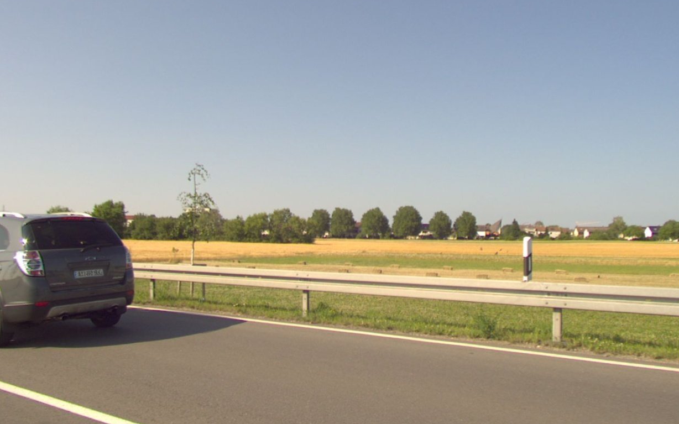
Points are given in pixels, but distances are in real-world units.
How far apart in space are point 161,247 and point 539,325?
19.6m

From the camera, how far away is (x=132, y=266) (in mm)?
6527

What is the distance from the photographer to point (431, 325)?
22.4 metres

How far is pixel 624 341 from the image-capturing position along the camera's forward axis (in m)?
19.6

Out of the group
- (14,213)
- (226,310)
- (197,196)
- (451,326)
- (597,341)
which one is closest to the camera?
(14,213)

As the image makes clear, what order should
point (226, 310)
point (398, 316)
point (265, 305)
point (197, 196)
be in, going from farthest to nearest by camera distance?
point (398, 316) > point (197, 196) > point (265, 305) > point (226, 310)

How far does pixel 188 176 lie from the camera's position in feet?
49.4

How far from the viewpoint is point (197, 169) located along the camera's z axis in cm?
1500

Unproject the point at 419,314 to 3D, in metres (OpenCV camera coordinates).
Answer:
(3.71, 4.63, 25.59)

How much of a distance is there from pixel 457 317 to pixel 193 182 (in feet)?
48.2

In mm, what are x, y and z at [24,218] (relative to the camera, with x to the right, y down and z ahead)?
(-4114, 79, 7108)

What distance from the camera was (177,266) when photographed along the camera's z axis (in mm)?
7074

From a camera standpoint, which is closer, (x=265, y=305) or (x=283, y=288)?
(x=283, y=288)

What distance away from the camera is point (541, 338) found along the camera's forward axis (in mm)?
20355

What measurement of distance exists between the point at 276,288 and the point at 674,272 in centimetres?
5848

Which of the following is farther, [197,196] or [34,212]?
[197,196]

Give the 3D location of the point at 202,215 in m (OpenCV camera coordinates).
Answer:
(-3.85, 0.11, 15.30)

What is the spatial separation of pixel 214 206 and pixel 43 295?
29.5 feet

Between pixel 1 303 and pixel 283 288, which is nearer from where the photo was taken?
pixel 1 303

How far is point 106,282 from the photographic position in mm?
6237

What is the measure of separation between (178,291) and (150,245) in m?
0.68

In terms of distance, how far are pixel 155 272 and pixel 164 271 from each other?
21 cm

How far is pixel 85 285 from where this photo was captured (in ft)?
19.9
